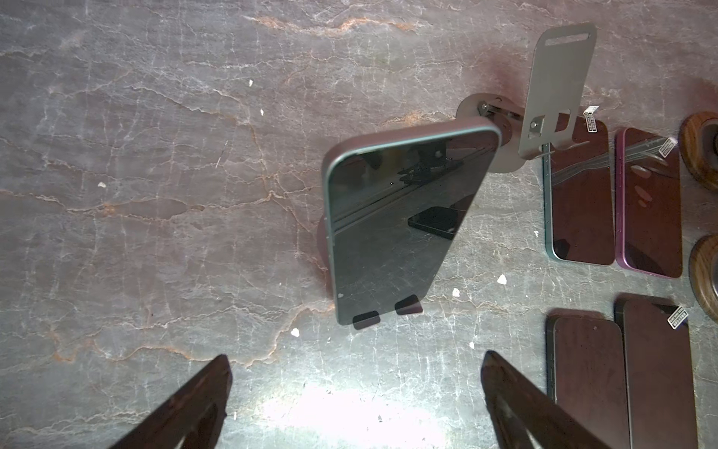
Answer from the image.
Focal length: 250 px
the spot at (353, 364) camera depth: 205 mm
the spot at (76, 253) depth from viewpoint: 190 mm
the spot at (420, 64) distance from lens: 264 mm
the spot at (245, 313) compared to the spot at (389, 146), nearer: the spot at (389, 146)
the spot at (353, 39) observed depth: 257 mm
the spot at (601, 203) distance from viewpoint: 259 mm
